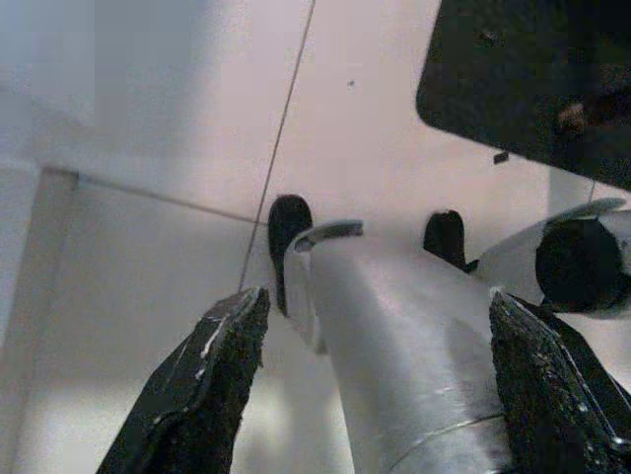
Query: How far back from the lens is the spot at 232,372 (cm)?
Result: In this image, the depth of the spot at 232,372 is roughly 8.8 centimetres.
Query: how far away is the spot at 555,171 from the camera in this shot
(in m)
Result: Seen from the camera, the spot at 555,171 lies at a depth of 0.686 metres.
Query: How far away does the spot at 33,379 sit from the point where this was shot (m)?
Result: From the lens, the spot at 33,379 is about 0.567 metres away.
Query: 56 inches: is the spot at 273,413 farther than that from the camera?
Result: no
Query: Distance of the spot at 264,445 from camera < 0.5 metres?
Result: no
